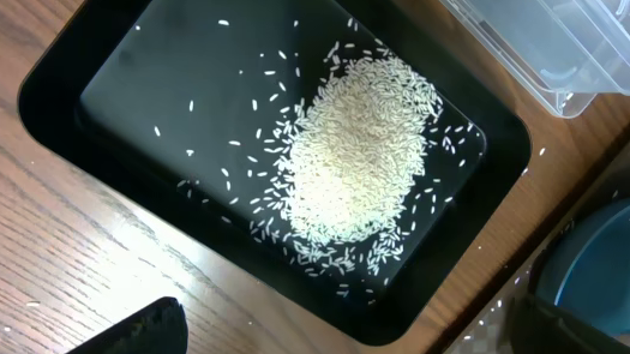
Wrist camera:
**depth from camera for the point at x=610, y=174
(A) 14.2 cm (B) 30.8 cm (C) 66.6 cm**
(B) 30.8 cm

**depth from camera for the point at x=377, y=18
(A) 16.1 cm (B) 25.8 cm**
(B) 25.8 cm

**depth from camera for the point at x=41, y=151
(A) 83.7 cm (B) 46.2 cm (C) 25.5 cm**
(C) 25.5 cm

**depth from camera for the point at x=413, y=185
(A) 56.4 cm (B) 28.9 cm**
(B) 28.9 cm

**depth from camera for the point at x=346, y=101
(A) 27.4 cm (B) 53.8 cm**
(A) 27.4 cm

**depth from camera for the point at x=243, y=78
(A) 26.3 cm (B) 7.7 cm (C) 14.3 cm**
(A) 26.3 cm

